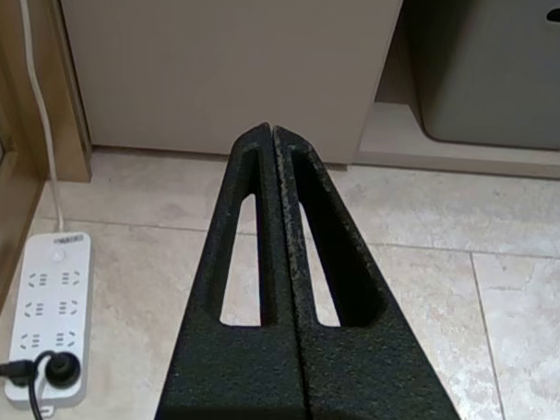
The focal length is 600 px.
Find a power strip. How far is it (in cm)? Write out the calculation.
Pixel: (53, 272)
Opposite edges: (14, 317), (88, 320)
Span in pixels = √((88 - 14)² + (320 - 317)²) = 74 px
True span ≈ 9.1 cm
Depth = focal length · true span / span in pixels = 600 · 9.1 / 74 = 73.8 cm
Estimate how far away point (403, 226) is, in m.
0.872
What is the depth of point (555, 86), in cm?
80.3
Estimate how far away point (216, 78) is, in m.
0.798
